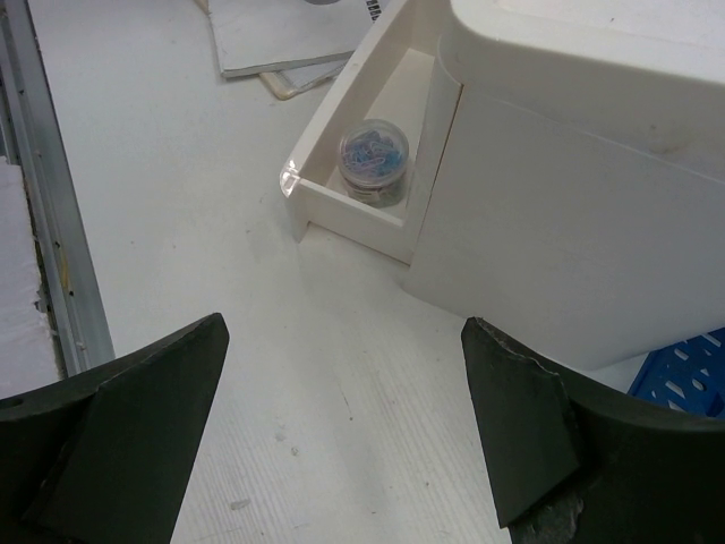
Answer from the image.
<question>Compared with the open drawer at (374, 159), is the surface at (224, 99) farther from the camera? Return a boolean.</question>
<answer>True</answer>
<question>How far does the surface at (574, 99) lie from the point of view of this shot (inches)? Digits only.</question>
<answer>6.0</answer>
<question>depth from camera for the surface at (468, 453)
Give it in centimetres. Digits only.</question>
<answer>33.1</answer>
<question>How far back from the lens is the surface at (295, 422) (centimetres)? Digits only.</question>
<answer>33.7</answer>
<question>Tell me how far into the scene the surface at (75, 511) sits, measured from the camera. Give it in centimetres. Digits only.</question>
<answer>7.3</answer>
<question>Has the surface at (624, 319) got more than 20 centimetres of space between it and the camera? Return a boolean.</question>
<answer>True</answer>
